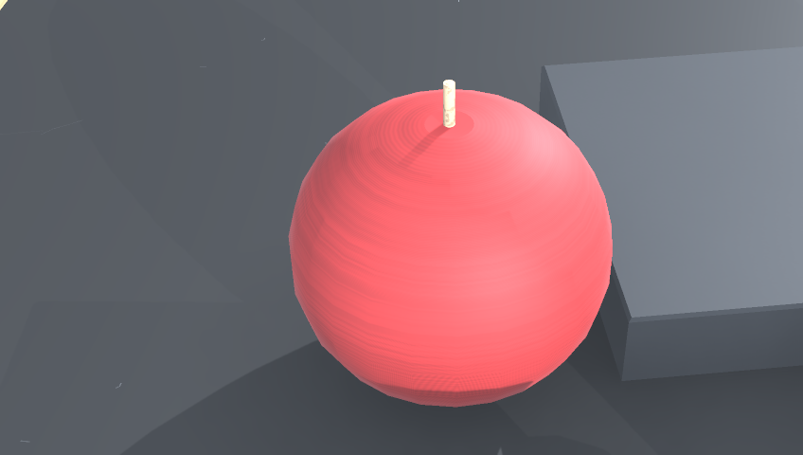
* **pixel [354, 209]-pixel [730, 259] closer to camera:** pixel [354, 209]
* **pixel [649, 97] depth from viewpoint:** 34.9cm
* **straight-line distance pixel [649, 97] to pixel [730, 259]:** 7.2cm
* **pixel [691, 262] z-depth:** 29.3cm
* **pixel [678, 142]-pixel [666, 48] closer to camera:** pixel [678, 142]
